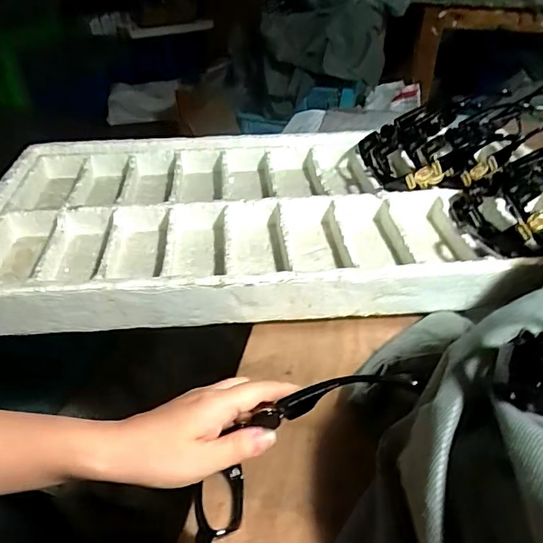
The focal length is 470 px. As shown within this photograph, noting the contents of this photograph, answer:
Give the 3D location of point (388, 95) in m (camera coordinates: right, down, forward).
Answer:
(0.495, -0.746, 2.070)

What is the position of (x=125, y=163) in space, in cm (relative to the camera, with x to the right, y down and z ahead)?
(-20.8, -15.3, 66.6)

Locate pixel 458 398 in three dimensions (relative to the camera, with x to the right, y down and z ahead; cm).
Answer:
(10.6, 7.3, 27.0)

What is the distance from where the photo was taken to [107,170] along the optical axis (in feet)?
2.203

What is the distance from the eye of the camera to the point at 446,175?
60.9 cm

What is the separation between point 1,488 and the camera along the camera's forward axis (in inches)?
11.21

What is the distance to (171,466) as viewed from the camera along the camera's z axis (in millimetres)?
284

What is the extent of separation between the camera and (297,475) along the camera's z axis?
13.55 inches

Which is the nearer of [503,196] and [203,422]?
[203,422]

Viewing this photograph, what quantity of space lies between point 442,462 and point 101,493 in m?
0.709

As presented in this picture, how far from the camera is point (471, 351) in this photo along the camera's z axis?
29.3 cm

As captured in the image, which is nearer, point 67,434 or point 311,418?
point 67,434

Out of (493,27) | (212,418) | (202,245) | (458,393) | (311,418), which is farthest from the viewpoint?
(493,27)

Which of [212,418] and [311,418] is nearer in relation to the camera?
[212,418]

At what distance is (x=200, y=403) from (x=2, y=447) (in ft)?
0.405

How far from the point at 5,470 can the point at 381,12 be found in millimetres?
1870

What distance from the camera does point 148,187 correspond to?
0.669 metres

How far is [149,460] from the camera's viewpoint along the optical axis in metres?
0.282

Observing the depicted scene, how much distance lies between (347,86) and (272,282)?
5.109ft

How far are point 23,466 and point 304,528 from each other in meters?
0.188

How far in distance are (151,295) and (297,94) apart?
4.878 feet

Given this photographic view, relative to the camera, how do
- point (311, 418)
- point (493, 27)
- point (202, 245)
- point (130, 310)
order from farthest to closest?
point (493, 27) > point (202, 245) > point (130, 310) > point (311, 418)

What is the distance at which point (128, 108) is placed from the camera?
2.340 meters
